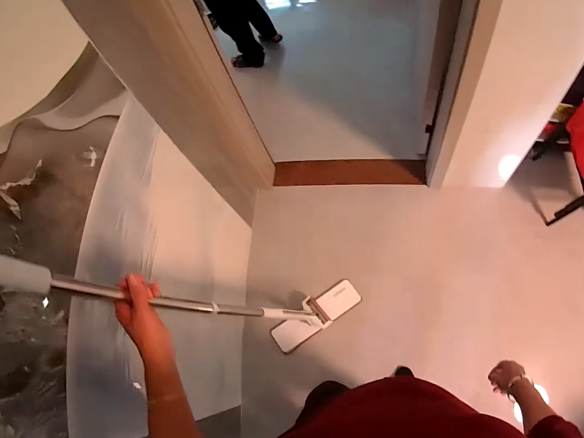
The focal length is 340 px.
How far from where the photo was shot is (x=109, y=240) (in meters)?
0.679

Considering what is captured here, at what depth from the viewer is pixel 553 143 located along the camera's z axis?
129.4cm

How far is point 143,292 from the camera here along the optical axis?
410mm

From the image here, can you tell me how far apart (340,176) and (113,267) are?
1197 mm

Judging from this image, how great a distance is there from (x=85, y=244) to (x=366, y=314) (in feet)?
3.683

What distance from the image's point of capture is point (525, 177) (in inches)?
55.37

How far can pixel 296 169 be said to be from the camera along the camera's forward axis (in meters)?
1.712

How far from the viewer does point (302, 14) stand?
2218 mm

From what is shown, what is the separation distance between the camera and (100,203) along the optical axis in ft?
2.145

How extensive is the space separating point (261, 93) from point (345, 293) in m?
1.321

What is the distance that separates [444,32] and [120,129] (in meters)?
0.956

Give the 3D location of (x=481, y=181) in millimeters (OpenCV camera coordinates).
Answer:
(909, -196, 1460)

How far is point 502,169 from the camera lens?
1344mm

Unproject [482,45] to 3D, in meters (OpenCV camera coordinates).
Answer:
(0.473, -0.468, 0.699)

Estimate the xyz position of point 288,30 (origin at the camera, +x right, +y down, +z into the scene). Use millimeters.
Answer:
(-73, -1346, 2167)

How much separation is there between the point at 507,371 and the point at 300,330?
0.971 m

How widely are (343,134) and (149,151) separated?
1117mm

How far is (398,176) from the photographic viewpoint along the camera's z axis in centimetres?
158.8

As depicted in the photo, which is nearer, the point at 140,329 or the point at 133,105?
the point at 140,329
